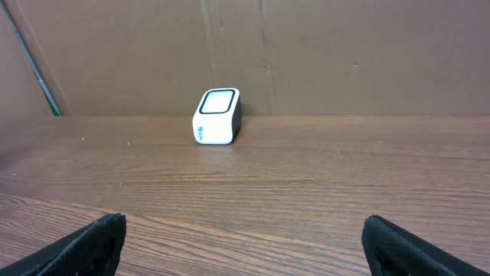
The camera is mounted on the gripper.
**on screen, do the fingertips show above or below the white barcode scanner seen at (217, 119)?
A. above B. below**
B

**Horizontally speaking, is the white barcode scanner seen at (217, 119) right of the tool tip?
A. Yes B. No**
B

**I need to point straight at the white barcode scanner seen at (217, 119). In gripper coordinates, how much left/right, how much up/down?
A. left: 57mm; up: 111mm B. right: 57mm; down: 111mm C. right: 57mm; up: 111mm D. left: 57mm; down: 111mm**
D

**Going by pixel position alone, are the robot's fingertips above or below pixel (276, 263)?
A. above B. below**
A

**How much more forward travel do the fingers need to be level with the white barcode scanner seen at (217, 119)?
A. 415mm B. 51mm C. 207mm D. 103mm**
A

